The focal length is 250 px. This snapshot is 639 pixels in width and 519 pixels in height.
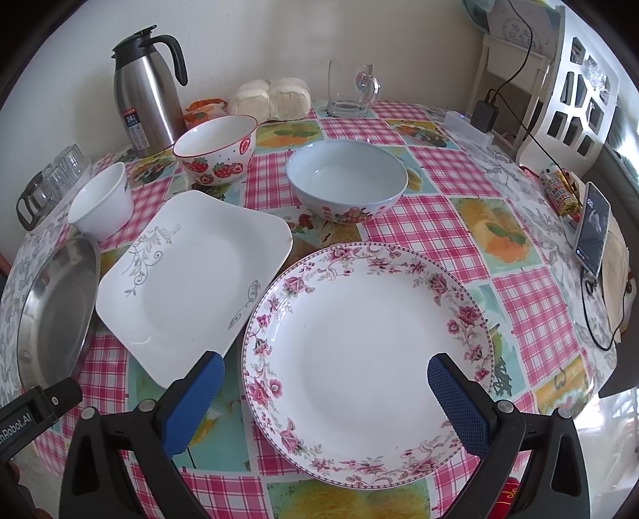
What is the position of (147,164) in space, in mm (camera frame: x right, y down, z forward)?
(-323, -215, 327)

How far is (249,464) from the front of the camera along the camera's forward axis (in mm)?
134

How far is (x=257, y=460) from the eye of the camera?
13.6 centimetres

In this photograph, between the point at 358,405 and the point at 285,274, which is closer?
the point at 358,405

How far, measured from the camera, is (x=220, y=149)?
0.223 meters

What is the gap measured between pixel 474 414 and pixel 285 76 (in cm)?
64.6

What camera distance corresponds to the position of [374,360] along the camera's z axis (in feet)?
0.564

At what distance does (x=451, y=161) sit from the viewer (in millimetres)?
322

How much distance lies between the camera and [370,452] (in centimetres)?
13.5

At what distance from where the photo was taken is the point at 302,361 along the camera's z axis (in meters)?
0.170

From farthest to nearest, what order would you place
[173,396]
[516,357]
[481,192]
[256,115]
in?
[256,115], [481,192], [516,357], [173,396]

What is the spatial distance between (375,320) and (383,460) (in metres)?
0.107

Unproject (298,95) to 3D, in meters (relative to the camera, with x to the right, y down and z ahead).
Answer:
(-0.044, -0.319, 0.330)

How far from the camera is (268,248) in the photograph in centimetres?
19.6

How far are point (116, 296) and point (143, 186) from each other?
22.3 centimetres

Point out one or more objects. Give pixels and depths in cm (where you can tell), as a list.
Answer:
- pale blue bowl [345, 182]: 24.0 cm
- clear glass mug [352, 90]
- worktop [439, 168]: 30.8 cm
- phone [592, 229]
- black handle [178, 58]

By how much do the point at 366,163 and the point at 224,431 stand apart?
0.282 meters

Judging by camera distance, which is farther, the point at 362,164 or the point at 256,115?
the point at 256,115
